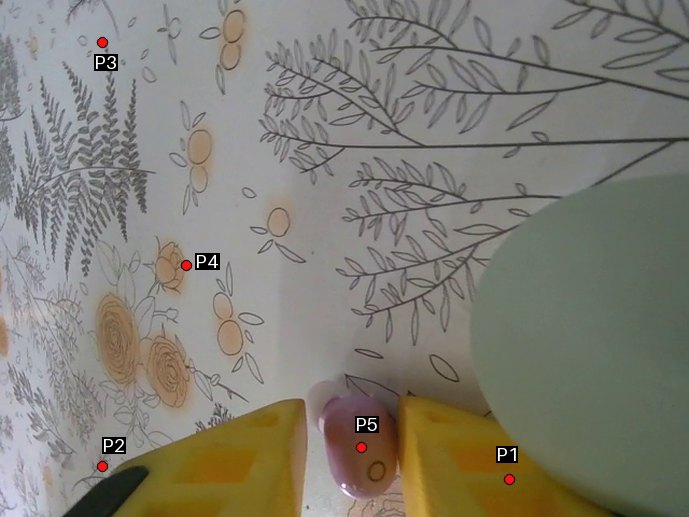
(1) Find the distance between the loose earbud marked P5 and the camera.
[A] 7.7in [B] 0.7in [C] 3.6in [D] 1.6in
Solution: C
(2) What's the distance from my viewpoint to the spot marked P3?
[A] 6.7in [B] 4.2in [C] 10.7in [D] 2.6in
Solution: A
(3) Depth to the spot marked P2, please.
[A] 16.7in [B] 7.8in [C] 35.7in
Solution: B
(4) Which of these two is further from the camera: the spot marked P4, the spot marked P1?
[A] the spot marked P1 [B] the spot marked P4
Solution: B
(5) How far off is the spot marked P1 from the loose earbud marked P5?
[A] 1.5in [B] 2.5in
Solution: A
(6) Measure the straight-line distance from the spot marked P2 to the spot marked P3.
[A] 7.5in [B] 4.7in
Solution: A
